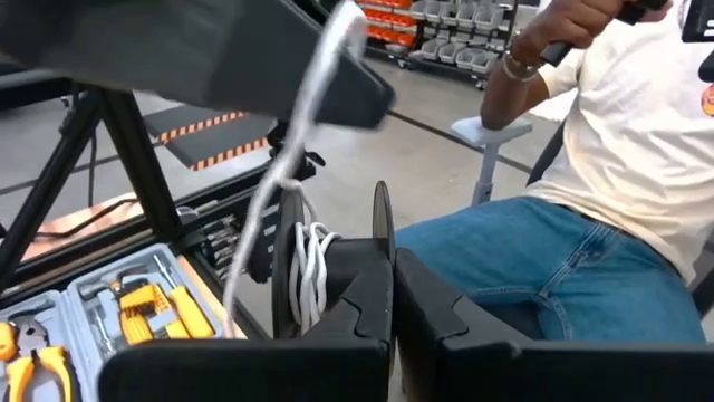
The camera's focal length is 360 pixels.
camera to the surface at <373, 153> distance pls
Round it. Don't use digits.
two hundred thirty-one centimetres
Where along the depth axis is the surface at <231, 257>, counting from the camera? Round it. Don't use digits.
sixty-six centimetres
Is distance camera to the black reel at pixel <335, 262> smaller than 20 centimetres? Answer yes or no.
yes
Report the depth value at the surface at <192, 145>. Round it. Don't use digits.
two hundred twenty-six centimetres
which is nearer, the surface at <161, 115> or the surface at <513, 295>
the surface at <513, 295>
How far away does the surface at <48, 321> sit from the point where this was shot? Round it. Don't use digits.
forty-two centimetres
distance camera the surface at <160, 257>
Round it. Don't use digits.
fifty centimetres
